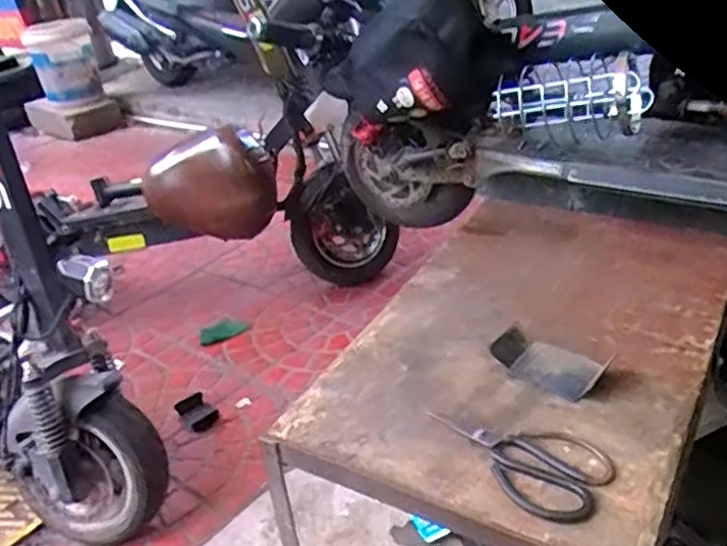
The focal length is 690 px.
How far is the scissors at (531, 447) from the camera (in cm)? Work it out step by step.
Edges: (428, 414), (615, 476)
Actual size across the line of sight ≈ 17.1 cm
Size in pixels = √((615 - 428)² + (476 - 414)²) = 197 px
Distance from the camera = focal length × actual size / size in pixels = 690 × 17.1 / 197 = 59.9 cm
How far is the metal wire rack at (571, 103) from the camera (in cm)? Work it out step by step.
Edges: (490, 113), (651, 91)
Actual size across the line of sight ≈ 21.7 cm
Size in pixels = √((651 - 490)² + (113 - 91)²) = 162 px
Distance from the camera = focal length × actual size / size in pixels = 690 × 21.7 / 162 = 92.4 cm
